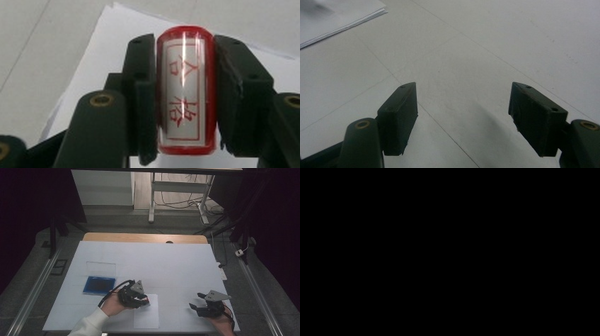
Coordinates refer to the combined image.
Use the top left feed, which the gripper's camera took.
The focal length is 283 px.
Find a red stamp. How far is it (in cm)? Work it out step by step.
Location: (186, 91)
Endpoints: (186, 26), (186, 154)
Apparent size = 154 - 26 = 128 px
Physical size ≈ 4.7 cm
Depth = focal length * physical size / apparent size = 283 * 4.7 / 128 = 10.4 cm
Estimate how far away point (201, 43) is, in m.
0.104
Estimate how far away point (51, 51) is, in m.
0.172
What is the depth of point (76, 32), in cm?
17.6
